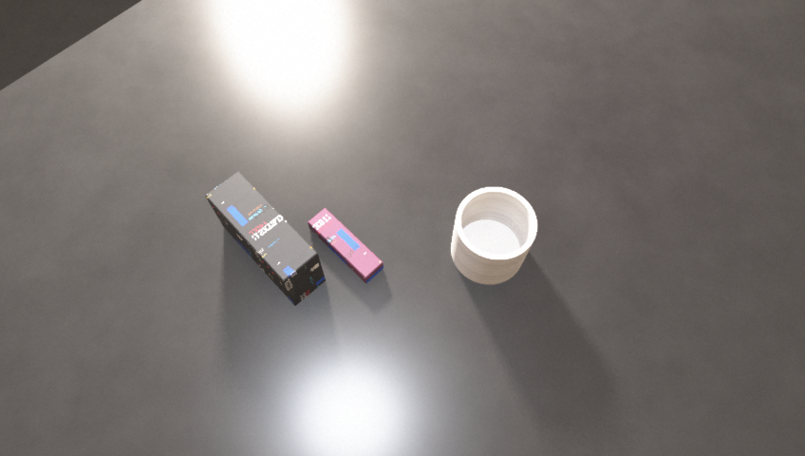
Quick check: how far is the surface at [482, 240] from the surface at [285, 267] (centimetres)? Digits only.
17
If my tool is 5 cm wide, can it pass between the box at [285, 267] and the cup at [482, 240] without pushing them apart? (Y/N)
Y
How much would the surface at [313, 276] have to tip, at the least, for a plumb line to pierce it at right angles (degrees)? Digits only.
90
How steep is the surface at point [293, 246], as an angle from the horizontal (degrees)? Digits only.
0
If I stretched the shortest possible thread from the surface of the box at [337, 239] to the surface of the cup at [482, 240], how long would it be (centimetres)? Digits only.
6
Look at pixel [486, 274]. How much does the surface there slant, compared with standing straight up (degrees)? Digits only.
1
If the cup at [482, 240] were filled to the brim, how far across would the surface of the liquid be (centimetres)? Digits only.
6
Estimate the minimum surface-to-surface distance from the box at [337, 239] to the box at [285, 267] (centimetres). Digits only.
2
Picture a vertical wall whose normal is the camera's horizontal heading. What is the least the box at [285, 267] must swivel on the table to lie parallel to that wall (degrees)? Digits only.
47
